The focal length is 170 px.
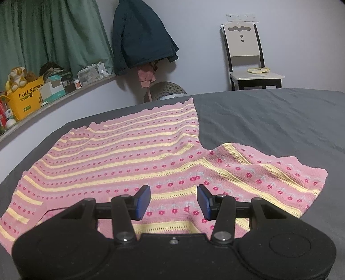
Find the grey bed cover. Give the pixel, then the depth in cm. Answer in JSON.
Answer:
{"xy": [271, 119], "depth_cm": 34.4}

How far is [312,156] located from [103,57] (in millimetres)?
1530

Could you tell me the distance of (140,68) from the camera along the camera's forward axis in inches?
54.35

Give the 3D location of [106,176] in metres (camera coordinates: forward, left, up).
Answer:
(0.286, 0.122, -0.066)

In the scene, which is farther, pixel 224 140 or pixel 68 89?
pixel 68 89

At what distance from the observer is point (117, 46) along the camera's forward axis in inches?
47.13

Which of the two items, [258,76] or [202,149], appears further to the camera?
[258,76]

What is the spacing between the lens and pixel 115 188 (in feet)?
0.82

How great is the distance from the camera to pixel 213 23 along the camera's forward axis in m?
1.35

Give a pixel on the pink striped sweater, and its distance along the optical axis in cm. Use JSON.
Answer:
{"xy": [130, 155], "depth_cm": 33.1}

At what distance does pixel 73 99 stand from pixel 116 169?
2.809 ft

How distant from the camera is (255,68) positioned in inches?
53.81

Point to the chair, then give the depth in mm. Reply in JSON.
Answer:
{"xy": [247, 53], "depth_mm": 1388}

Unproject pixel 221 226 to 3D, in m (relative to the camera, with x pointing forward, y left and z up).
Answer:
(0.061, -0.021, -0.037)

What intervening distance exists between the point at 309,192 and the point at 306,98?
46.2 cm

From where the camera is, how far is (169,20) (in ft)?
4.51

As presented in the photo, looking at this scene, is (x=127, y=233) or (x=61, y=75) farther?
(x=61, y=75)

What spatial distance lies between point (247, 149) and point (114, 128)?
390 mm

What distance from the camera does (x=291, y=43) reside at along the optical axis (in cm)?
123.8

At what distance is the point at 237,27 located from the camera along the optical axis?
4.279ft
